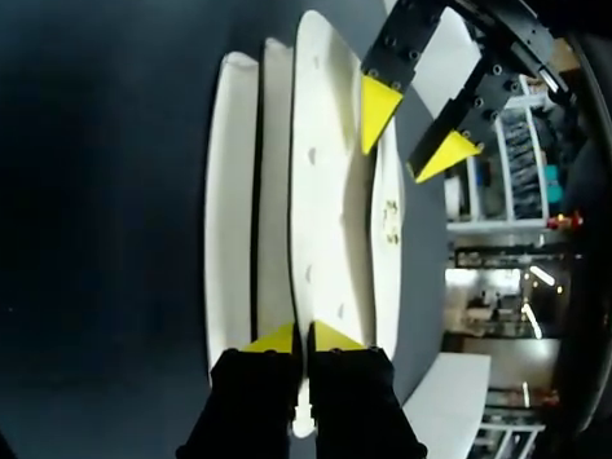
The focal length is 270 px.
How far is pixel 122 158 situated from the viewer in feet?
0.308

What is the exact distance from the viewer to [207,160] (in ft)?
0.420

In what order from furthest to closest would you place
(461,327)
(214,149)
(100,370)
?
(461,327), (214,149), (100,370)

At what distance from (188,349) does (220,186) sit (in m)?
0.083

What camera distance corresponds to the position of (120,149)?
9.3 centimetres

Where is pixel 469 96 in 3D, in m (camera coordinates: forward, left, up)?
(0.117, -0.089, 0.071)

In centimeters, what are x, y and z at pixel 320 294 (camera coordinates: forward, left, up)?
(11.8, -0.6, -2.8)

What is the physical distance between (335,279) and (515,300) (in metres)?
3.835

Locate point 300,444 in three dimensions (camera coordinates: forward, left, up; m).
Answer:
(0.178, 0.003, -0.180)

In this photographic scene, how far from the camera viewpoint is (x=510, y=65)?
94 millimetres

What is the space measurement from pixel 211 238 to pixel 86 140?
76mm

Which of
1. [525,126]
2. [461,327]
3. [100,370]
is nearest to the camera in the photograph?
[100,370]

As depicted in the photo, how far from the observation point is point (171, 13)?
10.1cm

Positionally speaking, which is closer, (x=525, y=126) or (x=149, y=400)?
(x=149, y=400)

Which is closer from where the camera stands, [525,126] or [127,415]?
[127,415]

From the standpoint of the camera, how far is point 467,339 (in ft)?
10.246

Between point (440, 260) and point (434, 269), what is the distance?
70 mm

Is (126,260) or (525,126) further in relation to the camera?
(525,126)

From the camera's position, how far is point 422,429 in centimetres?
34.6

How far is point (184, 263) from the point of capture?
0.388 feet

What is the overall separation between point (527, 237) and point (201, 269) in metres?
2.663

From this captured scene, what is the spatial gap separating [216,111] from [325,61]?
0.062 m

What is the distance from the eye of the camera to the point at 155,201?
0.353ft
